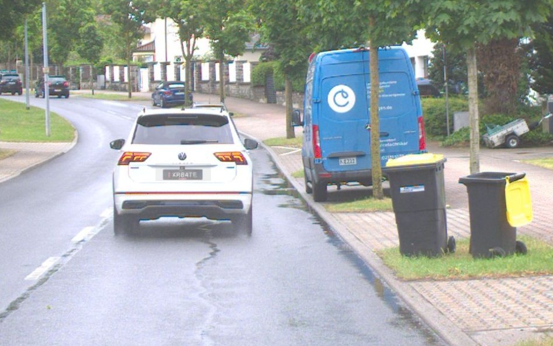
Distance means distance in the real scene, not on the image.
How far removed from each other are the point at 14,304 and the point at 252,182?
26.8 ft

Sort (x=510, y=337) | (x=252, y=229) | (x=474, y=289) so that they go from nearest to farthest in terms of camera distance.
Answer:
(x=510, y=337) → (x=474, y=289) → (x=252, y=229)

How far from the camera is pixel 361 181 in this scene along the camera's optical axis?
34326 millimetres

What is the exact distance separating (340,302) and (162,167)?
806 centimetres

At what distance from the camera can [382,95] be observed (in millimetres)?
34064

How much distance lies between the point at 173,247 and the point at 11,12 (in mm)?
35587

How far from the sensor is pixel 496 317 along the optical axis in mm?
15295

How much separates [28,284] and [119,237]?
21.1ft

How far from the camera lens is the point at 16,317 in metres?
15.8

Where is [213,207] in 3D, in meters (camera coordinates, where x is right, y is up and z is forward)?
(-0.79, -0.43, 24.85)

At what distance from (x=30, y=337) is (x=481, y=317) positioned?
11.4ft

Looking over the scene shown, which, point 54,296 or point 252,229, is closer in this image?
point 54,296

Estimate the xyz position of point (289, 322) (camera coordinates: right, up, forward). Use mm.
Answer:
(98, -1151, 15568)

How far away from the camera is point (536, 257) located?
19985 mm

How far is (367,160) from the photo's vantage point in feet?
112

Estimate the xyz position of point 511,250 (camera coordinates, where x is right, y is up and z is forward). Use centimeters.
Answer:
(234, -76, 1993)

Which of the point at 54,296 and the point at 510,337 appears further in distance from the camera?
the point at 54,296

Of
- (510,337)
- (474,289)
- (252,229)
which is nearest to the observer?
(510,337)

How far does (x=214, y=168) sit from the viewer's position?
24894 millimetres

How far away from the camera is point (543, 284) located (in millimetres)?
17842

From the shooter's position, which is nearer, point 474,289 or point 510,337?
point 510,337

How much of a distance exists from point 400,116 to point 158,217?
993cm

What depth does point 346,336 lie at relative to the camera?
14.7 metres
